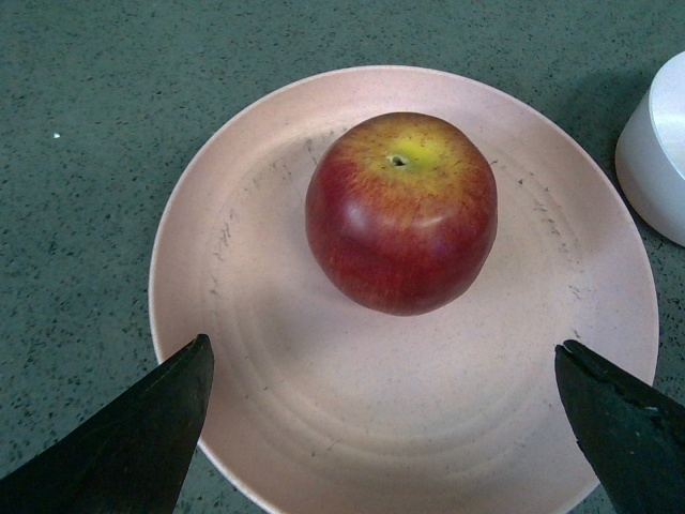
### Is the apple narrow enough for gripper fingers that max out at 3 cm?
Nope.

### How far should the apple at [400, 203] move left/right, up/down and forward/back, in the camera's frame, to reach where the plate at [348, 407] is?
1.7 cm left / 8.2 cm down / 3.9 cm forward.

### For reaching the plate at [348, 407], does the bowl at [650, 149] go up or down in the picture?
Down.

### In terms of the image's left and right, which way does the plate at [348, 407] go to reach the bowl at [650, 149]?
Right.

